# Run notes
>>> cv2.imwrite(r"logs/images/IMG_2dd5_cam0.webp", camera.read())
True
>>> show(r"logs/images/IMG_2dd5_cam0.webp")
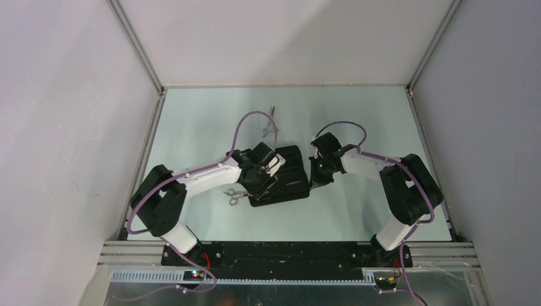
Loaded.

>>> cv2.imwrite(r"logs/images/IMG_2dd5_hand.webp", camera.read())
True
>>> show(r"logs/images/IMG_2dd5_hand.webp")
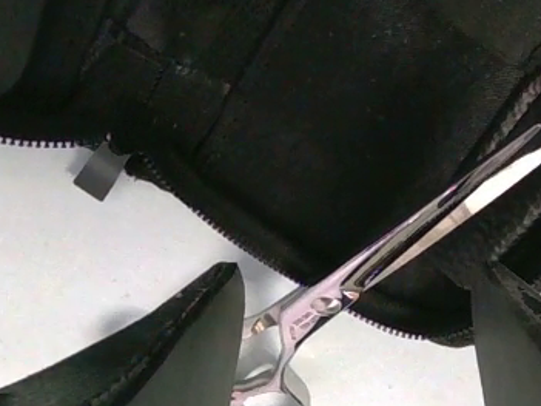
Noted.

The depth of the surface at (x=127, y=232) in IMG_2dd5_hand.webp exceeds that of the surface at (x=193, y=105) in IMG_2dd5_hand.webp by 3.7 cm.
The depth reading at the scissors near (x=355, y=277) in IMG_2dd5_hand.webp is 16.3 cm.
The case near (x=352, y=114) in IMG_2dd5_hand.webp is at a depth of 14.3 cm.
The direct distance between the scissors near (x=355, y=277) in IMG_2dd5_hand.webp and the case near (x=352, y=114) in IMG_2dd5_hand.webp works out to 4.3 cm.
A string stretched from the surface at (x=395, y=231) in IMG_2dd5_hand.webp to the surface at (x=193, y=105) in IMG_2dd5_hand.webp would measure 5.4 cm.
